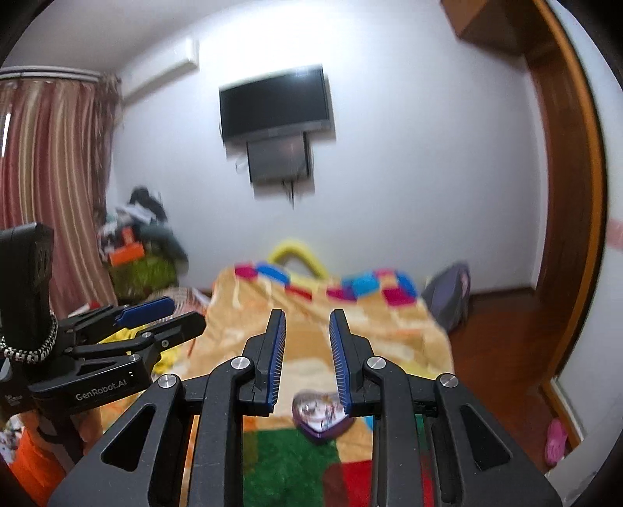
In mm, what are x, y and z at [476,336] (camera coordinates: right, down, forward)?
(1083, 489, 1168)

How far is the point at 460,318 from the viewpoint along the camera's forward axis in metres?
1.279

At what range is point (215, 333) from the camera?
70.2 cm

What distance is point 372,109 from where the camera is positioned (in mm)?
1272

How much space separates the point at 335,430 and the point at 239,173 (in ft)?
5.225

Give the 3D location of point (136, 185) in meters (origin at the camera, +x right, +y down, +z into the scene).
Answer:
(-1.503, -0.657, 1.710)

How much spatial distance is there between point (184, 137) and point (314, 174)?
1.059 meters

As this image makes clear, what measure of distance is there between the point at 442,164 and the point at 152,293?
2041 millimetres

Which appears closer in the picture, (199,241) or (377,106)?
(377,106)

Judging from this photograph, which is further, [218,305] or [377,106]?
[377,106]

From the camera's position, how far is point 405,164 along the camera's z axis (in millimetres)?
1349

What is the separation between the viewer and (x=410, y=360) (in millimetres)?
448

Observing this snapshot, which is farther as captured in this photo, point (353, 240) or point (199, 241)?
point (199, 241)

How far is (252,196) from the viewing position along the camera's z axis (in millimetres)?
1588

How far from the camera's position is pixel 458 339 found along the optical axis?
3.884ft

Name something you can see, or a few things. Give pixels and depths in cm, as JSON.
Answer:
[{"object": "grey bag", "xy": [447, 296], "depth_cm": 126.1}, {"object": "box", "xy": [319, 417], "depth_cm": 30.8}]

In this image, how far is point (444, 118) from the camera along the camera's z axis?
1.188 meters

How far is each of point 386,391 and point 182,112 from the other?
2073 mm
